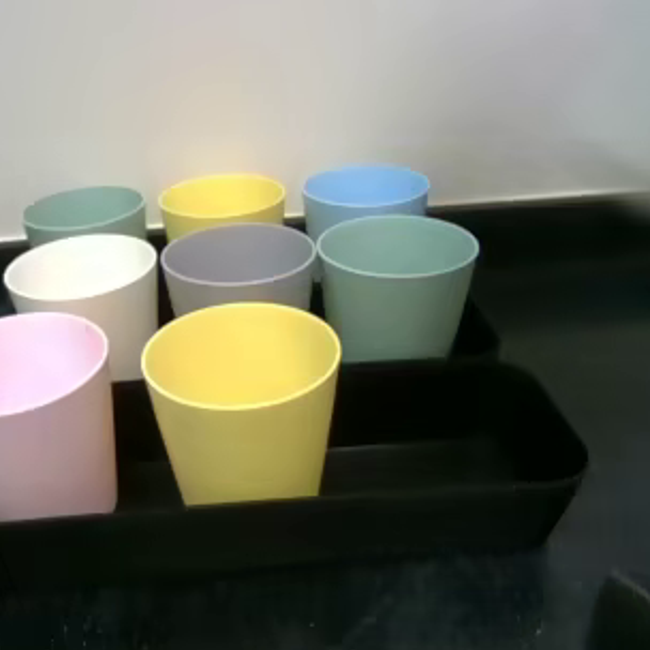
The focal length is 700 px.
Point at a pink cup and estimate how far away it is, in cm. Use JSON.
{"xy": [13, 377], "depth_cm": 28.0}
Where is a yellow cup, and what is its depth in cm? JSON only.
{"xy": [242, 360], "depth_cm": 28.5}
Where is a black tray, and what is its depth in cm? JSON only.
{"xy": [456, 462], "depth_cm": 32.5}
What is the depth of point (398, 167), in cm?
42.7
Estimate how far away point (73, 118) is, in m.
0.445
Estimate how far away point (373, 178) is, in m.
0.434
